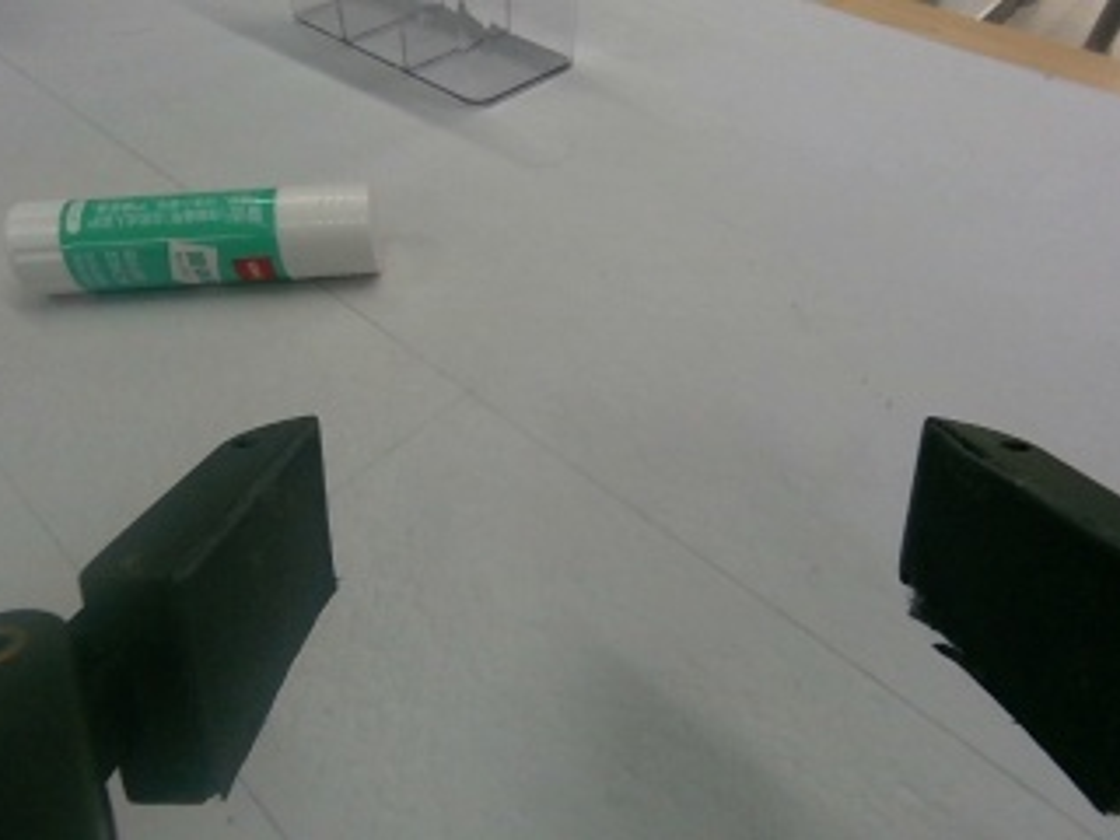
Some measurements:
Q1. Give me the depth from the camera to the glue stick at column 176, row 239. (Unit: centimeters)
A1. 20.6

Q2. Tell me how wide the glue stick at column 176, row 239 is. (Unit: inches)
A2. 1.0

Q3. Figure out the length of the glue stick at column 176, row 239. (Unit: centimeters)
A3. 9.6

